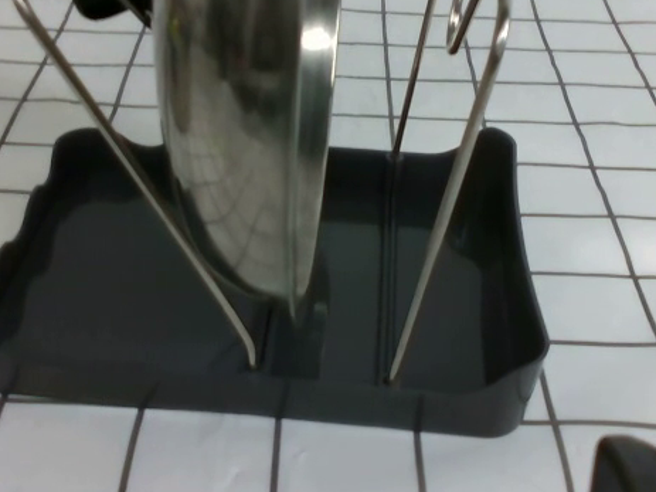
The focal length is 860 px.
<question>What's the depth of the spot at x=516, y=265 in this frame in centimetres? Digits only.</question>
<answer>37.5</answer>
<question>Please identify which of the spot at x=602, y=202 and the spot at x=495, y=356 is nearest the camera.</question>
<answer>spot at x=495, y=356</answer>
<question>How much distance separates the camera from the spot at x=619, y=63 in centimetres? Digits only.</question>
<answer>55.3</answer>
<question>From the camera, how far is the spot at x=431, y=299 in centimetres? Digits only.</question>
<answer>38.0</answer>
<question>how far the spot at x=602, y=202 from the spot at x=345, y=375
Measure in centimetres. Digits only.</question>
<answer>18.3</answer>
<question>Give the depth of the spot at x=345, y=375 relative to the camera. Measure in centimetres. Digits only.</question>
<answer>34.6</answer>
